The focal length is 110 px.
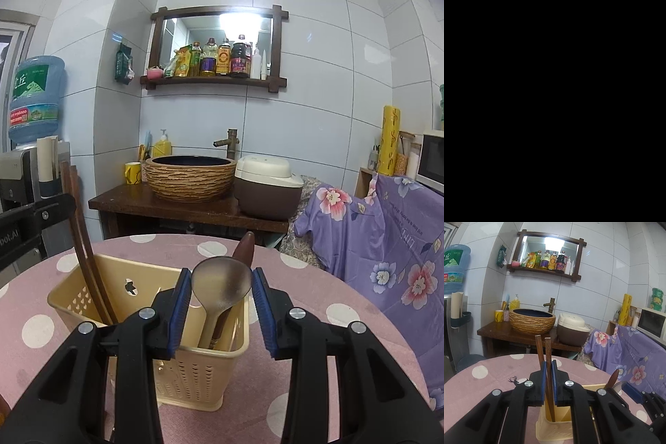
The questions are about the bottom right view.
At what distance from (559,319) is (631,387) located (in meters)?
0.642

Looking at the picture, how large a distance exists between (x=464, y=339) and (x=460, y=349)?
9.9 cm

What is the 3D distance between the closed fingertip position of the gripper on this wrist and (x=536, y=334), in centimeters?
63.6

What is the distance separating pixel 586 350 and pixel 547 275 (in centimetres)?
81.6

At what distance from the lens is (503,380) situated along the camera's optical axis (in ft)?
0.991

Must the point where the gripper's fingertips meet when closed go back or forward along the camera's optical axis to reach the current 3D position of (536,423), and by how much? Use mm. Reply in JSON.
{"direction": "forward", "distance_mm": 56}

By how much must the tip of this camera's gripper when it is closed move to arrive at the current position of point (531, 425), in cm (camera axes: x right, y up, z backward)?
(-4.8, -19.2, -5.2)

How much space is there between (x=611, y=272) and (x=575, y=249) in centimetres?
50.9

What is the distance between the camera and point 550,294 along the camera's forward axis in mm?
1039

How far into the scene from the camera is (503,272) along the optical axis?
823mm

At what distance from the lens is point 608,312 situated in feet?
3.784

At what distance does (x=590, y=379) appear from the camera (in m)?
0.406

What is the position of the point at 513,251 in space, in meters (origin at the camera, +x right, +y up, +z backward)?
(-0.432, 0.899, -0.817)

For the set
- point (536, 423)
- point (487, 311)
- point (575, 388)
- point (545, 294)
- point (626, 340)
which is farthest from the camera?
point (545, 294)

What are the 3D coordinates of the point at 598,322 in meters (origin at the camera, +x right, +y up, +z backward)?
(0.523, 0.127, -1.187)

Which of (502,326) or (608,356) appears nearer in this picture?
(608,356)

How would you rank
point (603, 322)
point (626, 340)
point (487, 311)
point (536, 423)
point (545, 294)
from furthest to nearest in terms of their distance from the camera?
1. point (603, 322)
2. point (545, 294)
3. point (626, 340)
4. point (487, 311)
5. point (536, 423)

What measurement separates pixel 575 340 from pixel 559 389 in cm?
64.2

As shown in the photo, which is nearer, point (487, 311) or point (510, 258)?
point (487, 311)

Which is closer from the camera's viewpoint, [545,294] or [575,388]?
[575,388]

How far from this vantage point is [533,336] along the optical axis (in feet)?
2.402

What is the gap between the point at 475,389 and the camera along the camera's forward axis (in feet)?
0.727

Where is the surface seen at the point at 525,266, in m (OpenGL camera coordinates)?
(-0.271, 0.646, -0.839)

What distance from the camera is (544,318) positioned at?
0.704m

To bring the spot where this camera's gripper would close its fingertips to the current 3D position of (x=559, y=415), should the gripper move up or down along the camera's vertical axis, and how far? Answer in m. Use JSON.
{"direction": "down", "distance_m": 0.127}

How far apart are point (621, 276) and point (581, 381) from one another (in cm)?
134.1

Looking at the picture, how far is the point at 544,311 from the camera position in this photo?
109.3 cm
